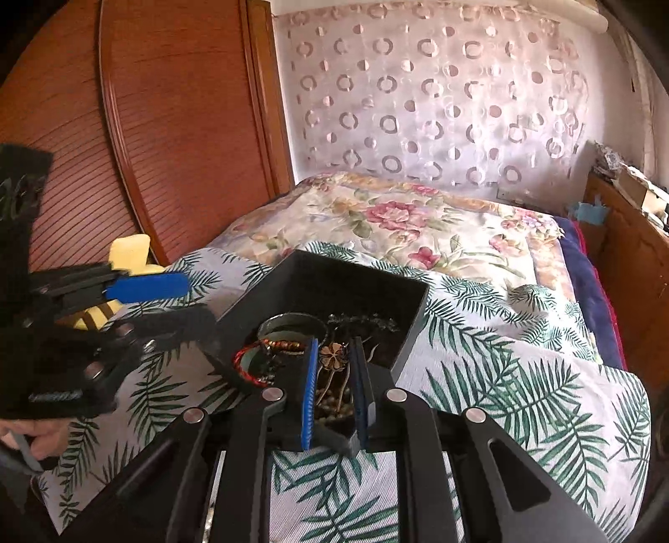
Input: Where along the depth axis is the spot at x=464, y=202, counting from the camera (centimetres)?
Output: 106.2 cm.
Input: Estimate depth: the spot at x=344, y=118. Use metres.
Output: 1.732 m.
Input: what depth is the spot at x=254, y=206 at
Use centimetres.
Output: 120.9 cm.
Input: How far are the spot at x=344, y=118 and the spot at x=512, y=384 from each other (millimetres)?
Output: 2085 mm.
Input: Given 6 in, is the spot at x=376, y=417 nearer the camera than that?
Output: Yep.
